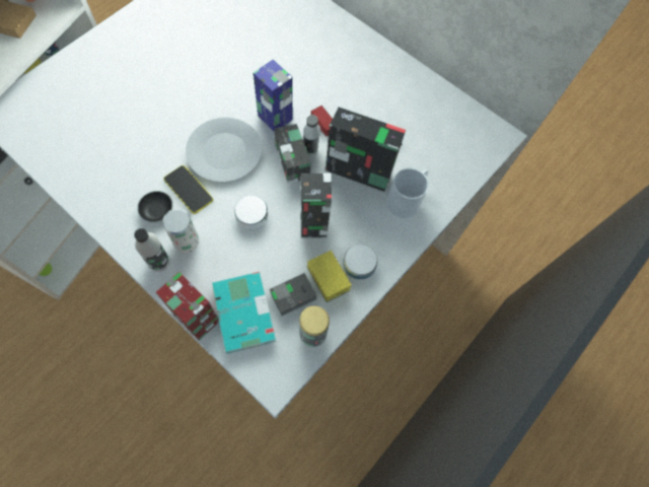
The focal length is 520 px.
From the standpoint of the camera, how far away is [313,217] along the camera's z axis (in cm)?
123.0

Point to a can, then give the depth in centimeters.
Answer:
(360, 262), 128.2 centimeters

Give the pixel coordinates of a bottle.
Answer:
[151,250]

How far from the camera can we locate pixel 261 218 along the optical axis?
1.31 metres

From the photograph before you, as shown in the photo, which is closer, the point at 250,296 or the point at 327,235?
the point at 250,296

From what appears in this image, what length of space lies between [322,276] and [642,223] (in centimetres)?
69.2

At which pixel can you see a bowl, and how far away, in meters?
[154, 206], 1.348 meters

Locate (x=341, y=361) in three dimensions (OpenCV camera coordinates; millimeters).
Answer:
(67, 479, 2117)

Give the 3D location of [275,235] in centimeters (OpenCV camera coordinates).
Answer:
(-12.7, -2.0, 133.6)

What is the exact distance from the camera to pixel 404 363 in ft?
6.98

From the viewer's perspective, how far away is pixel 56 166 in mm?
1383

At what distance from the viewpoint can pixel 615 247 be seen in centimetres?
115.5

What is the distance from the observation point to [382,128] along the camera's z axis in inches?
48.53

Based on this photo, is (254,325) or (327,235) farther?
(327,235)

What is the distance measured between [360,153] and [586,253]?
664 millimetres

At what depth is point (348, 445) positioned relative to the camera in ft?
6.54

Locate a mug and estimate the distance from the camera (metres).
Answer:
[410, 188], 1.391 metres

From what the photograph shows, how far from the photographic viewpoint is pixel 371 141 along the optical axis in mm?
1224

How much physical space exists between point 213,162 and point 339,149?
354 millimetres

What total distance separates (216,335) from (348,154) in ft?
1.79
